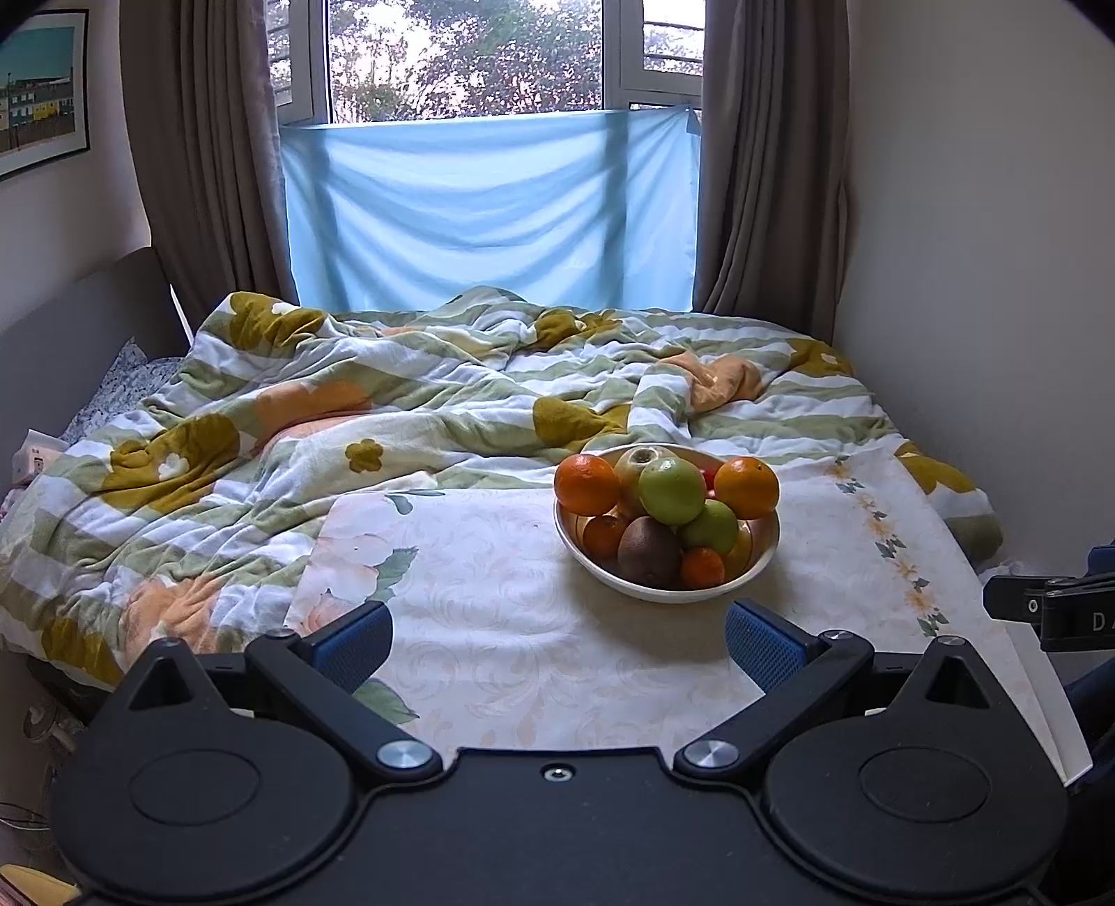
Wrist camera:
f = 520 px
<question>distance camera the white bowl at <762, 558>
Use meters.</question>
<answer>It's about 0.397 meters away.</answer>
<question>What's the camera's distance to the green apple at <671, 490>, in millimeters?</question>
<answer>It's about 393 millimeters away.</answer>
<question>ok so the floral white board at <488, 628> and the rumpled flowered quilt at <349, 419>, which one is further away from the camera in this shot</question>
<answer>That's the rumpled flowered quilt.</answer>
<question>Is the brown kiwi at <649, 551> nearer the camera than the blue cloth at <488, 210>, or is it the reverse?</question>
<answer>the brown kiwi</answer>
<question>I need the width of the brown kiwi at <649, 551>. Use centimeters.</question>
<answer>Best guess: 5.1 centimeters.</answer>
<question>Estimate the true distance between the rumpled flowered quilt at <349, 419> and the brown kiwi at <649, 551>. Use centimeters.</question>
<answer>~69.5 centimeters</answer>
